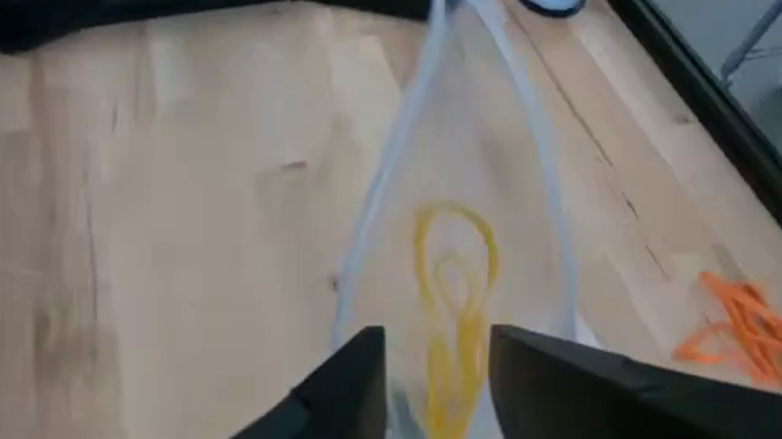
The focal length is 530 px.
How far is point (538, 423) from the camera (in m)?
0.082
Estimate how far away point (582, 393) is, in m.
0.072
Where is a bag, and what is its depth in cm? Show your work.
Position in the image: (457, 262)
Endpoints: (357, 226), (573, 285)
Apparent size = √((573 − 357)² + (285 − 226)²) = 224 px
Actual size ≈ 14.4 cm
Distance = focal length × actual size ÷ apparent size = 530 × 14.4 ÷ 224 = 34.1 cm
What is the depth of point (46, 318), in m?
0.302
